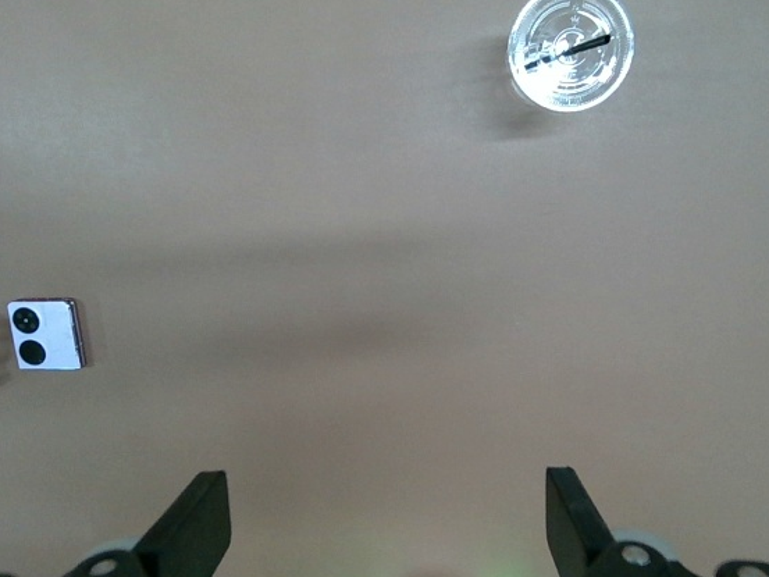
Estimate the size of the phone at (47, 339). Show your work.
Real size ≈ 8.5 cm
Endpoints: (40, 298), (52, 368)
Size in the image = sqrt((52 - 40)^2 + (368 - 298)^2) = 71 px
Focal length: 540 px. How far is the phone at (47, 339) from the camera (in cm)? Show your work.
Depth = focal length * real size / size in the image = 540 * 8.5 / 71 = 64.6 cm
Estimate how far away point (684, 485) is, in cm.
65.5
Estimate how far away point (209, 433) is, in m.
0.67
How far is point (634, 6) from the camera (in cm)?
53.8
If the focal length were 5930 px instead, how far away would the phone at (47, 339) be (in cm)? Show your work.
Depth = focal length * real size / size in the image = 5930 * 8.5 / 71 = 709.9 cm
